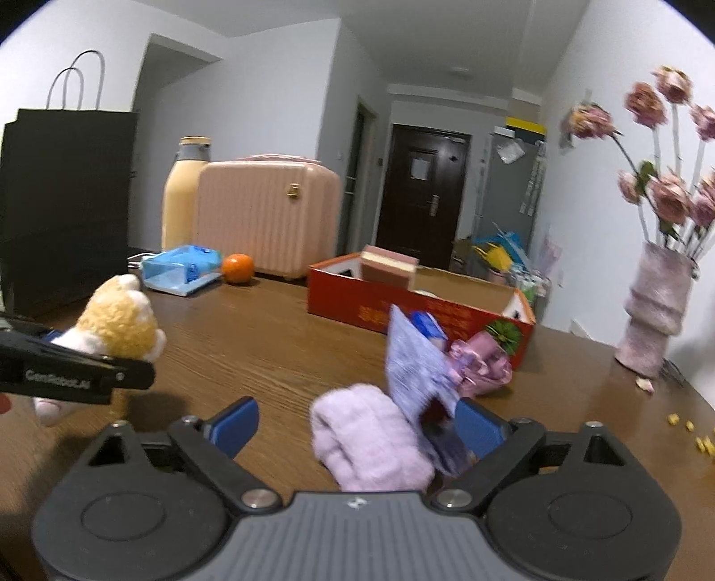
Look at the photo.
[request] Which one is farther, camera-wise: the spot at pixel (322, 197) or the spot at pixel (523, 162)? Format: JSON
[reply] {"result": "spot at pixel (523, 162)"}
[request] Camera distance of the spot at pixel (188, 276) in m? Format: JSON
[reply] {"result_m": 0.501}
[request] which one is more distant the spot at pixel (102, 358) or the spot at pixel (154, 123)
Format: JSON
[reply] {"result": "spot at pixel (154, 123)"}
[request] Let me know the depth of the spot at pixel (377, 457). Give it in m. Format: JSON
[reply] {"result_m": 0.191}
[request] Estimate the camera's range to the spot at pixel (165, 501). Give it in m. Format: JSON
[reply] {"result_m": 0.049}
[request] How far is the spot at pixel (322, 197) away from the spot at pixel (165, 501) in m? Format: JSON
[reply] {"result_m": 0.624}
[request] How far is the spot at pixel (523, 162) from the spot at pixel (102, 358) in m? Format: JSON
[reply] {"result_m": 3.264}
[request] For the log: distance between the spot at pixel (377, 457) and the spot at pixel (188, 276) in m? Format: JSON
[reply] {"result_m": 0.456}
